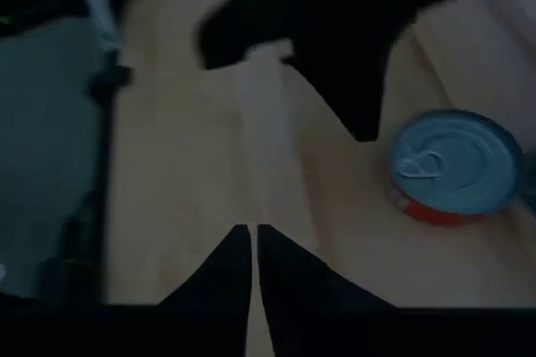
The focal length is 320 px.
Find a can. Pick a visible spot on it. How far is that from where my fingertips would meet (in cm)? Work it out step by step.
Where the fingertips would meet: pixel (253, 234), depth ≈ 10.9 cm
Can: pixel (455, 153), depth ≈ 22.9 cm
Forward = object depth - fingertip depth = 22.9 - 10.9 = 12.0 cm
Right of the fingertips ≈ 15.6 cm
Down from the fingertips ≈ -3.8 cm
Straight-line distance = sqrt(forward^2 + right^2 + down^2) = sqrt(12.0^2 + 15.6^2 + (-3.8)^2) = 20.0 cm
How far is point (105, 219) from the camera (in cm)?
32.5
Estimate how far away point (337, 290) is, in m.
0.062
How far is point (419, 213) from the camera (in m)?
0.239
